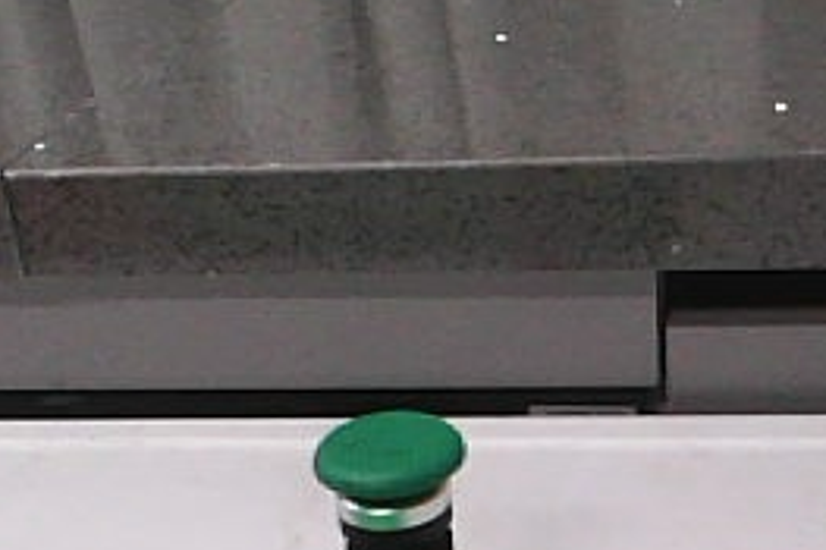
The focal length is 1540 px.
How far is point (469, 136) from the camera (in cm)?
54.2
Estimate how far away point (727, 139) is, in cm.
51.8
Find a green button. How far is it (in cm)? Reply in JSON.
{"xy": [387, 457], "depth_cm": 38.4}
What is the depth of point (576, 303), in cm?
54.8
